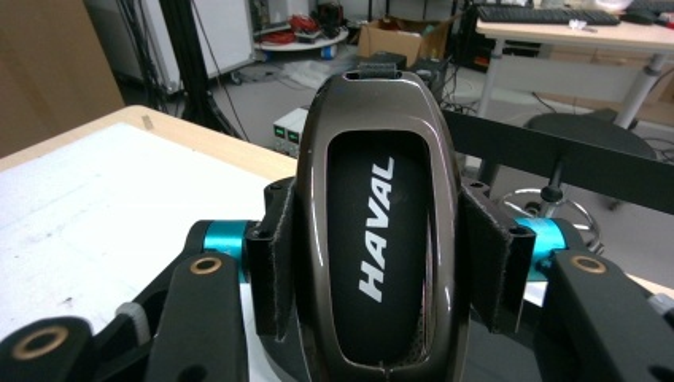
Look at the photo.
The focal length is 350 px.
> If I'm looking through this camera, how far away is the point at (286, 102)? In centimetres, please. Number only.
217.6
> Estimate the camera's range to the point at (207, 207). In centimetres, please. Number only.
43.4
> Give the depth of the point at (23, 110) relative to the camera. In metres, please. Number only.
1.528
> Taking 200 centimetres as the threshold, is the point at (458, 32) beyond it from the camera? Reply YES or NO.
YES
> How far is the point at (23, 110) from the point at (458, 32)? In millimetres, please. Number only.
2637
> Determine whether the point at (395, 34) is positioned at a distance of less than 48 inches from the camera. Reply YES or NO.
NO
